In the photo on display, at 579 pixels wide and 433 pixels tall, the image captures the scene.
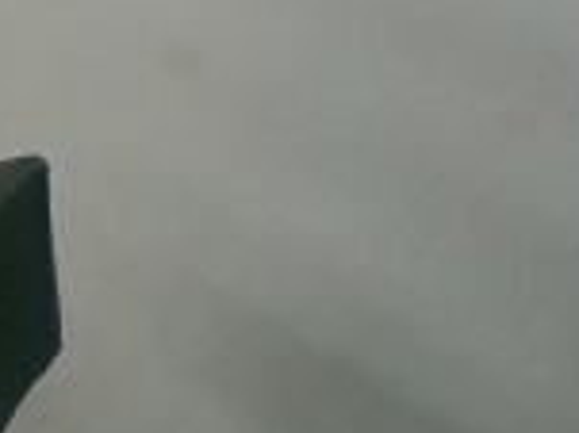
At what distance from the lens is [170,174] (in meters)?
0.144

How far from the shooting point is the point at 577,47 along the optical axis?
0.138m

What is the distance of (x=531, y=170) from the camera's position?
5.20 inches

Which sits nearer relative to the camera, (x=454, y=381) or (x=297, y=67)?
(x=454, y=381)

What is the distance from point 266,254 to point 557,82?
56 millimetres

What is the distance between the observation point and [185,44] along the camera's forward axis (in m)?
0.153

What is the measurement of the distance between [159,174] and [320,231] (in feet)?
0.100

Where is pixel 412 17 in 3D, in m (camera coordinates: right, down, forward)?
(0.022, -0.036, 0.146)

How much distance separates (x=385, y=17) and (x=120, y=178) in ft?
0.180

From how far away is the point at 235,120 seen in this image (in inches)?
5.72

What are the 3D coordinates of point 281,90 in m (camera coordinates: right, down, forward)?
(-0.001, -0.022, 0.146)

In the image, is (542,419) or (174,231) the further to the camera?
(174,231)

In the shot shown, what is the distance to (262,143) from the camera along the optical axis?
143 millimetres

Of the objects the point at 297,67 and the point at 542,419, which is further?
the point at 297,67

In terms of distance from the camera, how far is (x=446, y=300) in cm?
12.8

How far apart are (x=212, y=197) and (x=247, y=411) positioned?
0.117 ft

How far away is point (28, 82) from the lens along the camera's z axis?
0.157 metres

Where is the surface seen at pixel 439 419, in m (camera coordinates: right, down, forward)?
(0.022, 0.029, 0.121)

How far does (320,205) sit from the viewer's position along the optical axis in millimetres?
137

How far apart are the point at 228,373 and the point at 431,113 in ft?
0.176
